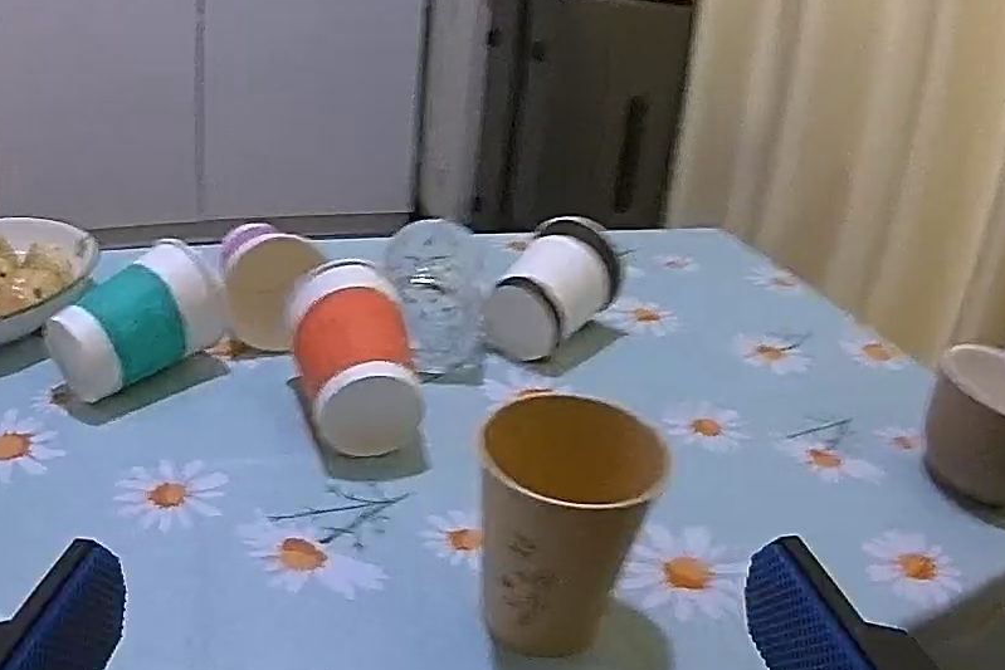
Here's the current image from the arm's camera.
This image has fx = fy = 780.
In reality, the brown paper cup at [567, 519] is 5.6 cm wide.
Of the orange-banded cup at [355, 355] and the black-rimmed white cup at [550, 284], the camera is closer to the orange-banded cup.
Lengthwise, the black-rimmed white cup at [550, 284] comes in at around 10.9 cm.
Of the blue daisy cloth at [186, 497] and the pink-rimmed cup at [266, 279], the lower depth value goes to the blue daisy cloth.
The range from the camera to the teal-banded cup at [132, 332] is 40.7 cm.
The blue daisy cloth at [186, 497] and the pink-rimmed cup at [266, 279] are 16.1 cm apart.
